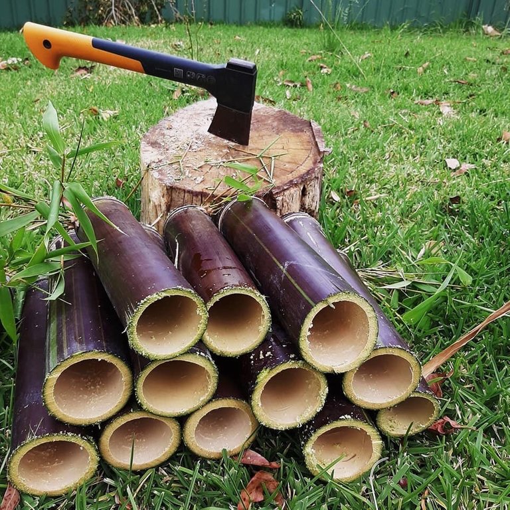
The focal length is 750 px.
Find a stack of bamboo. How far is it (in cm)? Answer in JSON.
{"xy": [204, 350], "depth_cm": 78.9}
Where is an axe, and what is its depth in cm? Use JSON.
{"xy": [160, 66], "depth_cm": 104.5}
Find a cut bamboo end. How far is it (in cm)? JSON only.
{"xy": [52, 464], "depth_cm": 79.6}
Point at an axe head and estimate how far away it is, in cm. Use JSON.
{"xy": [234, 101], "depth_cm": 105.8}
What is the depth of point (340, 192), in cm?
127.4
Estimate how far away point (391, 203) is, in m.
1.239
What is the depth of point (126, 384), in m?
0.776
